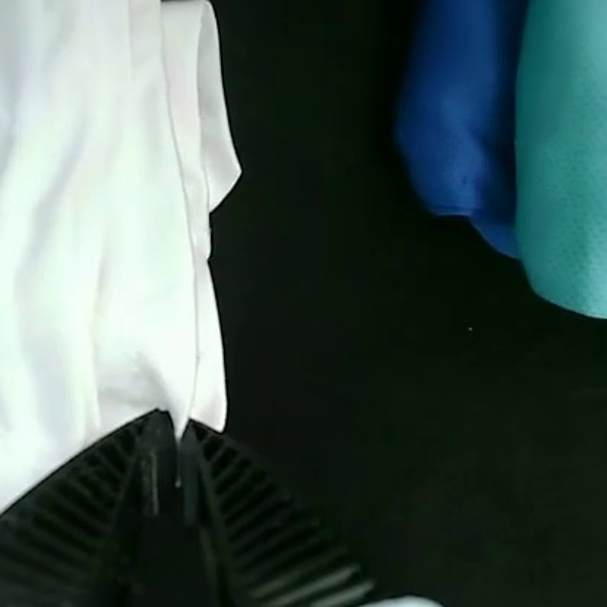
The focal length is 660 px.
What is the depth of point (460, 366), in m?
0.18
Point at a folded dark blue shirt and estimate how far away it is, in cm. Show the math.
Pixel: (462, 125)
Opposite edges: (399, 111), (514, 116)
Size in pixels = √((514 − 399)² + (116 − 111)²) = 115 px
True size ≈ 2.6 cm
Depth = focal length × true size ÷ size in pixels = 660 × 2.6 ÷ 115 = 14.9 cm
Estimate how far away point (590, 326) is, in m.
0.18
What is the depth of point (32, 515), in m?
0.10
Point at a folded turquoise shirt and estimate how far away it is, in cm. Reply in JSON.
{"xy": [603, 136], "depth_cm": 12.9}
